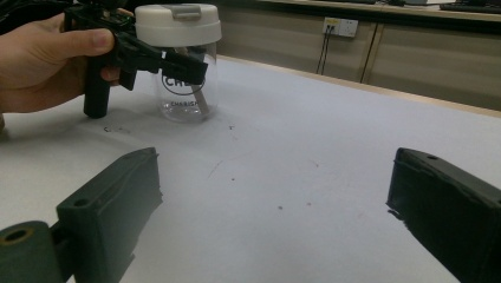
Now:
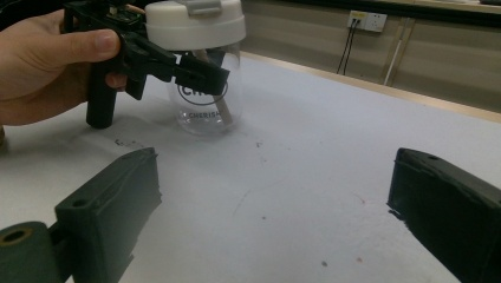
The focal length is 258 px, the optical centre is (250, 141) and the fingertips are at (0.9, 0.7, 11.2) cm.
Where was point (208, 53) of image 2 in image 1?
[188, 51]
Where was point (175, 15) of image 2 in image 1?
[161, 17]
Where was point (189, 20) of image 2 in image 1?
[173, 22]
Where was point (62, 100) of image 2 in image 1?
[62, 92]
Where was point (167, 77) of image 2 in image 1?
[154, 69]
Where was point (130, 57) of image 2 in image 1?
[123, 52]
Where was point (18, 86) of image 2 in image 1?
[27, 76]
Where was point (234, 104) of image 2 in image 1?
[211, 96]
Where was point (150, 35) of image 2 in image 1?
[139, 34]
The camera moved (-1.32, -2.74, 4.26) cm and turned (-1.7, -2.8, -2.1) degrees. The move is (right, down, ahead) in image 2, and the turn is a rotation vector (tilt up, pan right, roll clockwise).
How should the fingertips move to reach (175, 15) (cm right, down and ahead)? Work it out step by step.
In image 1: (161, 17)
Lens distortion: small
With the camera's turn undone = (161, 17) rotated by (1.7, 2.8, 2.1) degrees = (178, 6)
Disparity in y = 6 − 15 = -9 px, too small to triangulate
Depth by eye ≈ 18.1 cm
Right of the camera = (x − centre x) × depth / focal length = (175 − 250) × 18.1 / 258 = -5.3 cm
Down from the camera = (y − centre y) × depth / focal length = (15 − 141) × 18.1 / 258 = -8.8 cm
From the fingertips = (right, down, depth) − fingertips = (-5.3, -8.8, 18.1) − (0.9, 0.7, 11.2) = (-6.2, -9.5, 6.9) cm
Would closing now pinch that exact spot? no
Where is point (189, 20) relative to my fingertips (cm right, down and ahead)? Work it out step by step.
In image 1: (173, 22)
Lens distortion: small
With the camera's turn undone = (173, 22) rotated by (1.7, 2.8, 2.1) degrees = (190, 12)
Disparity in y = 12 − 20 = -8 px, too small to triangulate
Depth by eye ≈ 18.1 cm
Right of the camera = (x − centre x) × depth / focal length = (189 − 250) × 18.1 / 258 = -4.3 cm
Down from the camera = (y − centre y) × depth / focal length = (20 − 141) × 18.1 / 258 = -8.5 cm
From the fingertips = (right, down, depth) − fingertips = (-4.3, -8.5, 18.1) − (0.9, 0.7, 11.2) = (-5.2, -9.2, 6.9) cm
Would closing now pinch that exact spot? no
